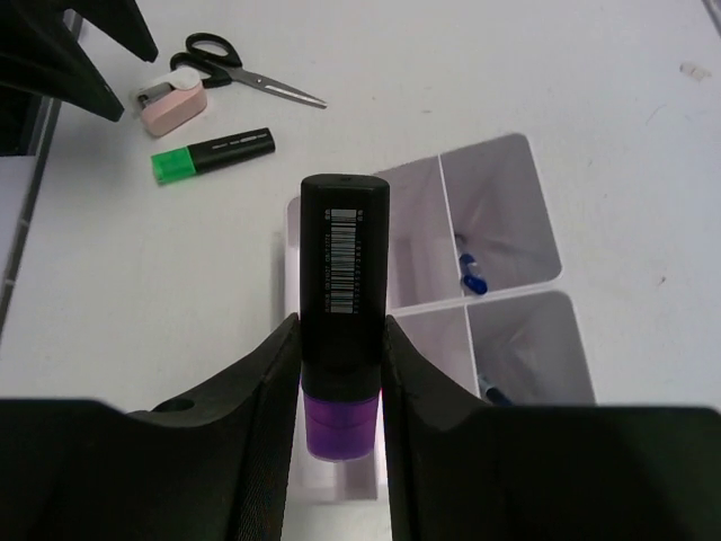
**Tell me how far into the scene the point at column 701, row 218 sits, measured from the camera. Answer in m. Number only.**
0.399

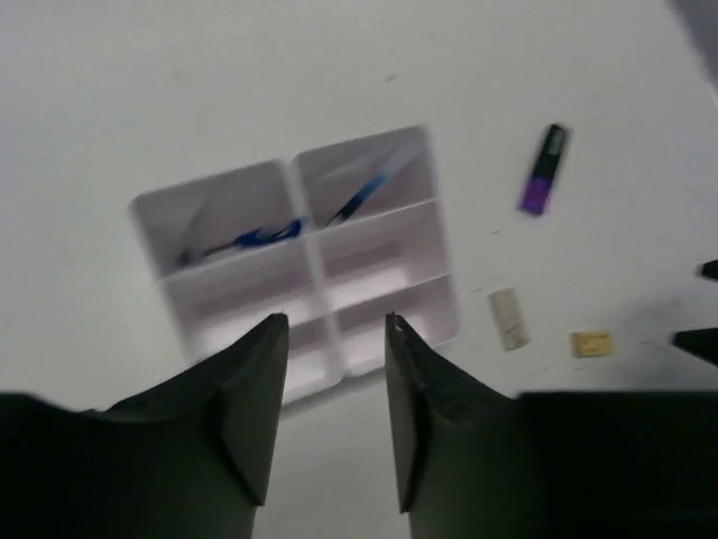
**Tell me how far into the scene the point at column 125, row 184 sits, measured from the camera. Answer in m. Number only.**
0.385

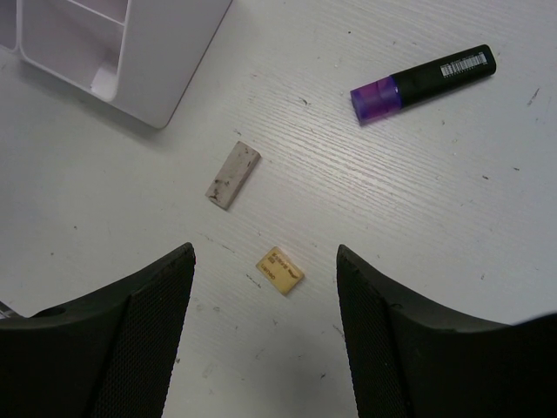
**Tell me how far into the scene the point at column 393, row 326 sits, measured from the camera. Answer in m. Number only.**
0.075

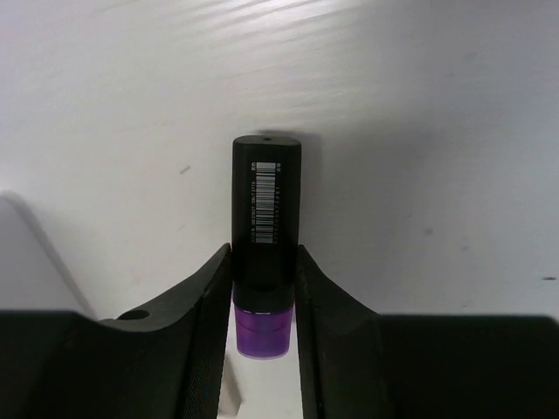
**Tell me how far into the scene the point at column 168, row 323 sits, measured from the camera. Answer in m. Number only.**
0.067

